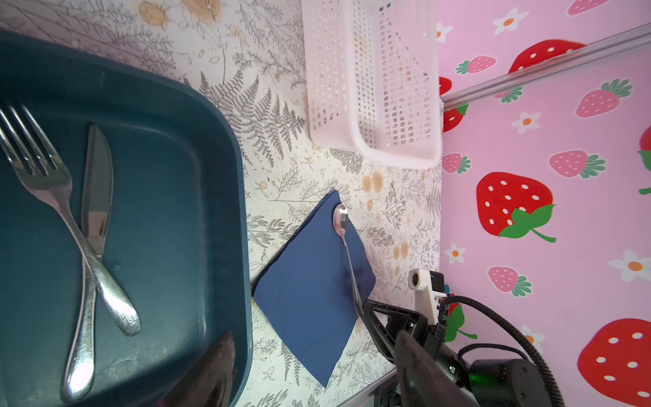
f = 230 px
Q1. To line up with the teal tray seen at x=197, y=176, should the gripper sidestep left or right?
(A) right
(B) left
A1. B

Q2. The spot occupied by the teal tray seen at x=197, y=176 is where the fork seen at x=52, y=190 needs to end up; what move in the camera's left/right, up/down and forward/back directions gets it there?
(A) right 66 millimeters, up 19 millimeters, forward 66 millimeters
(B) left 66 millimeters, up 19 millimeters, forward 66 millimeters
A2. A

